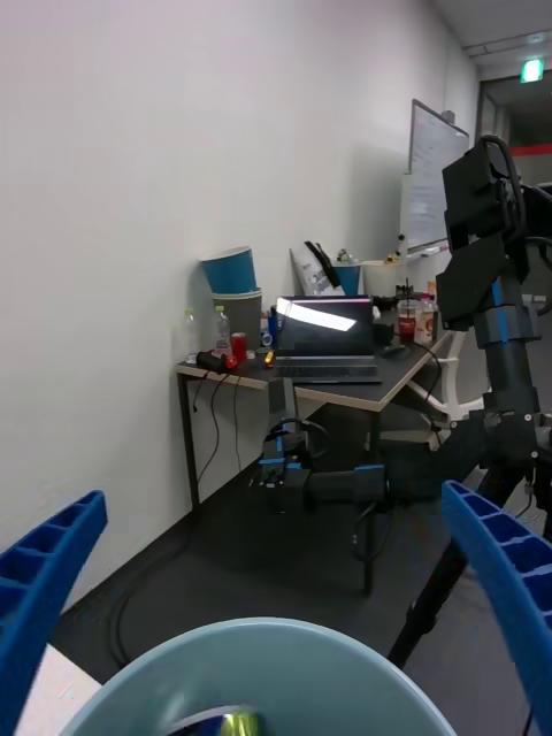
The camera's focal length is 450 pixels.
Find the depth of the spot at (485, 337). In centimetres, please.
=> The camera sees the spot at (485, 337) at a depth of 35 centimetres.
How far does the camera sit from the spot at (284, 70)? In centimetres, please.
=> Seen from the camera, the spot at (284, 70) lies at a depth of 202 centimetres.
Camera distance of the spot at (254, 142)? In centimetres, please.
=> The distance between the lens and the spot at (254, 142) is 191 centimetres.
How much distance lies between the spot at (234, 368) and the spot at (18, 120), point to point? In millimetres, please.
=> The spot at (18, 120) lies at a distance from the spot at (234, 368) of about 918 millimetres.
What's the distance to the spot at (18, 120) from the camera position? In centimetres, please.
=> From the viewpoint of this photo, the spot at (18, 120) is 111 centimetres away.
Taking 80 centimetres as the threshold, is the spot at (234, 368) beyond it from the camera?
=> Yep.
